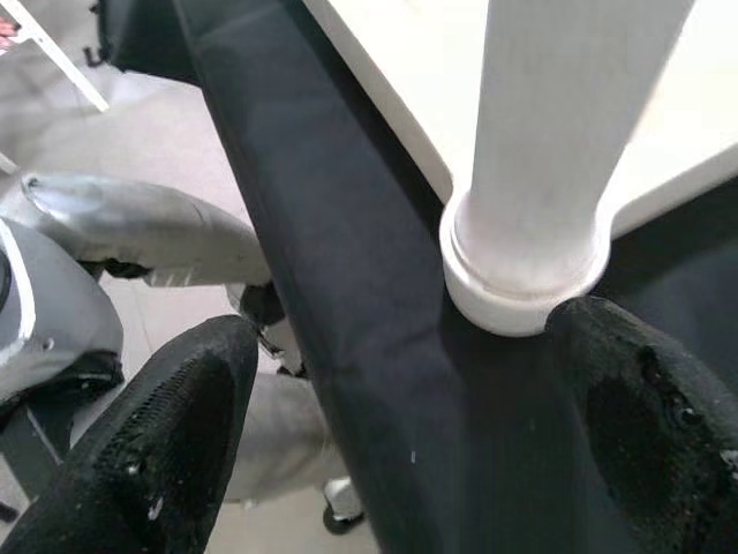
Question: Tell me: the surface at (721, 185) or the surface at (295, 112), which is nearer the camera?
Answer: The surface at (721, 185).

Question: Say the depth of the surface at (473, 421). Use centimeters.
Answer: 17.4 centimeters.

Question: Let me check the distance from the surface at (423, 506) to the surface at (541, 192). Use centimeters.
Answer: 12.3 centimeters.

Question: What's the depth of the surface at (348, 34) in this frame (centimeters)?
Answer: 23.8 centimeters.

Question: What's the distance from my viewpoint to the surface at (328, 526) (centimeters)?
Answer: 80.4 centimeters.

